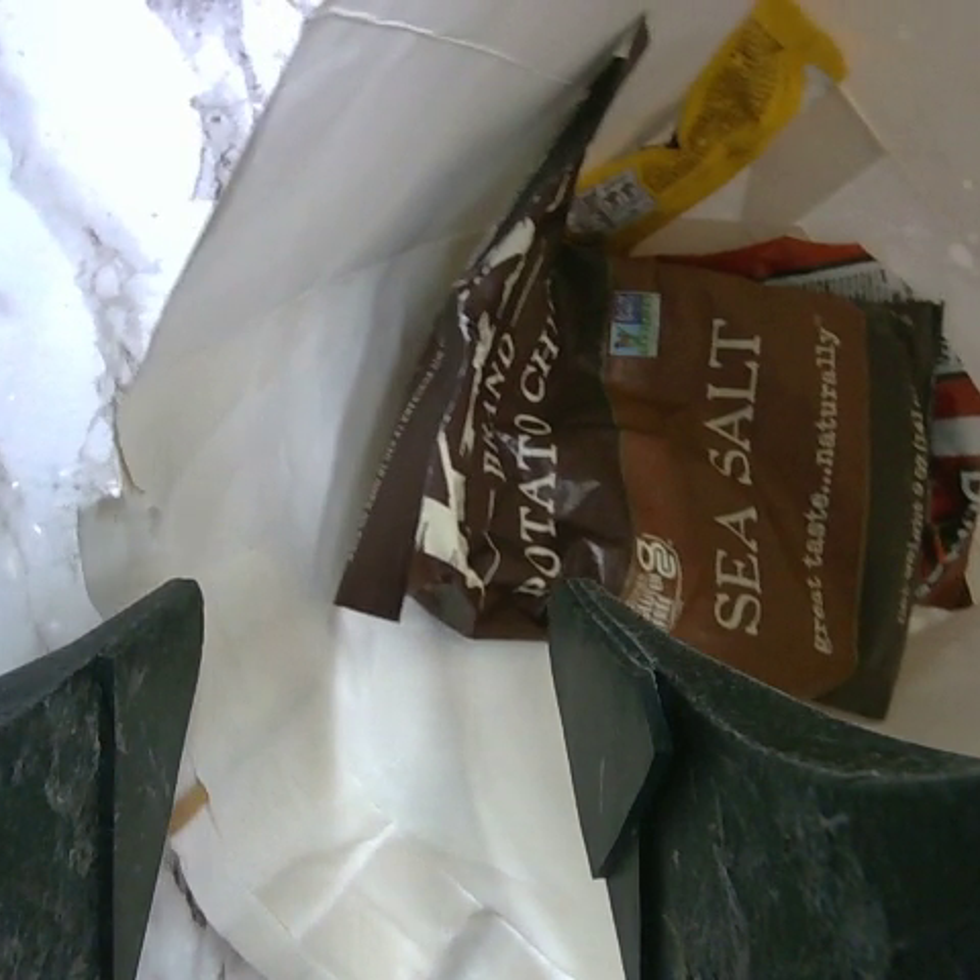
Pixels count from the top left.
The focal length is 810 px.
- Which way, right or left in the camera's view, would the dark brown packet at pixel (672, 491) move if kicked on the side turned toward the red packet at pixel (950, 460)?
a. left
b. right
- a
- If some code reports x(the red packet at pixel (950, 460)) > x(the yellow packet at pixel (715, 113)) for this photo, which way across the image, right or left, does its x-axis run?
a. right
b. left
- a
